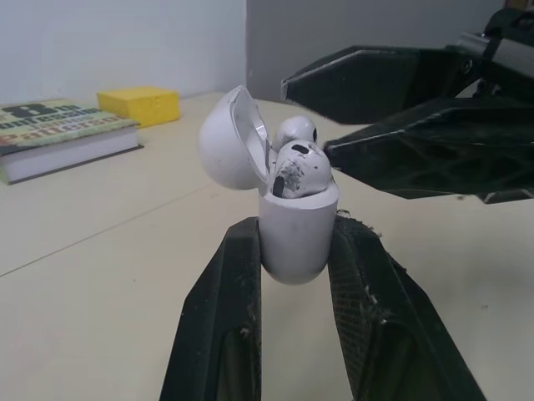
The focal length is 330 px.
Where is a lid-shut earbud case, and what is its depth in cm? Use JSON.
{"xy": [234, 148], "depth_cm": 7.2}
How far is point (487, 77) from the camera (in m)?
0.115
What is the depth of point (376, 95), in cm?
11.3
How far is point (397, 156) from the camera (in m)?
0.086
